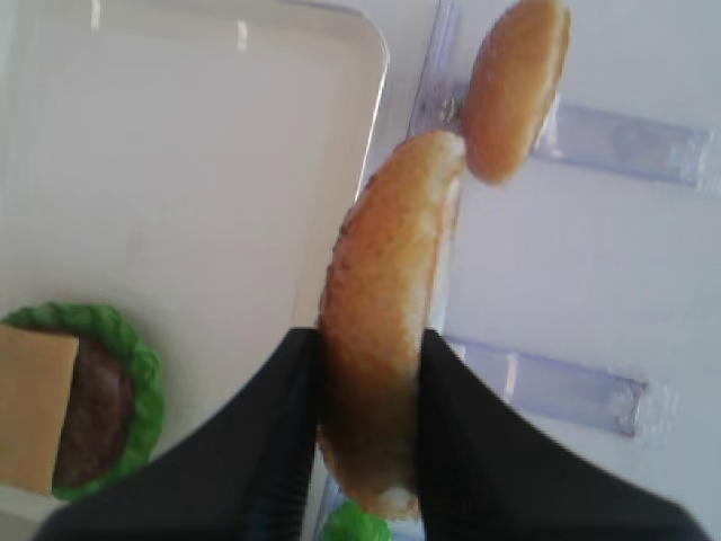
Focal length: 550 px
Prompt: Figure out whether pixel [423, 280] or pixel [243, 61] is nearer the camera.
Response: pixel [423, 280]

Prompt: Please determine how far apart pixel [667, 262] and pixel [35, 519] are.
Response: about 42.1 centimeters

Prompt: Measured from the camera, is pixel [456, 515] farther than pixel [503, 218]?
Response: no

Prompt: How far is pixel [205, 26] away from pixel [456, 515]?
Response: about 33.2 centimeters

